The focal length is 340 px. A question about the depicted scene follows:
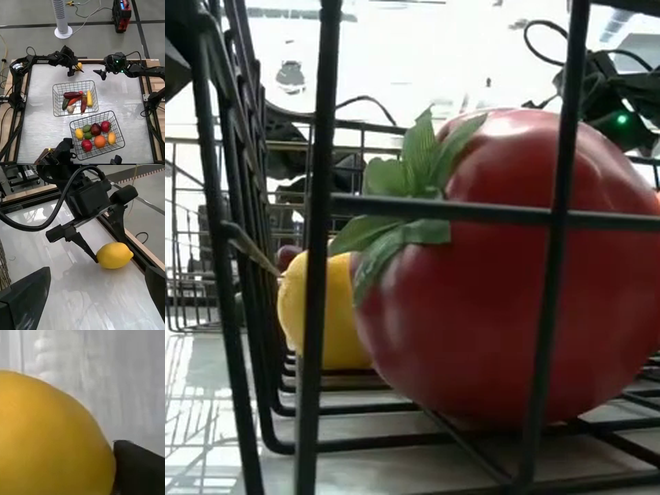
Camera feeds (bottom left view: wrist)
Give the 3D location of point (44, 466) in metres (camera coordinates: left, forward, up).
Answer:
(0.011, 0.092, -0.015)

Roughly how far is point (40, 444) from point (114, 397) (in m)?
0.062

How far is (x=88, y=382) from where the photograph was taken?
0.492 ft

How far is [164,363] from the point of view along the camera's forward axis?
0.506ft

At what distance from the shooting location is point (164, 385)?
0.151 metres

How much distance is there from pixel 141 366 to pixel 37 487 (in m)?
0.081

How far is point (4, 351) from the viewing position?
15.3 cm

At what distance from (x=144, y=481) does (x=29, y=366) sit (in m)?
0.079

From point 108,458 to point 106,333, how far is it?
0.235 ft

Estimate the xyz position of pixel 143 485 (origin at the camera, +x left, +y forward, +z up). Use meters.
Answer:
(-0.015, 0.095, -0.019)

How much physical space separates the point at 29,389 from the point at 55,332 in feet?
0.213

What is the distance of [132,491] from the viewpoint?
10.0cm

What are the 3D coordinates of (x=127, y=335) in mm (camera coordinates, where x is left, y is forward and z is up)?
(-19, 158, 34)

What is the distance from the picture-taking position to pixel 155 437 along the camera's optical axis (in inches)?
5.65

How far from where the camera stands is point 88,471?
9.9cm

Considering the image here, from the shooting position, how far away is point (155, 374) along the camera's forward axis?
15.2 cm

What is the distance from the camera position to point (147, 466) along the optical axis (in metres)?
0.093

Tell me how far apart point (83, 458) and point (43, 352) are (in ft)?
0.231
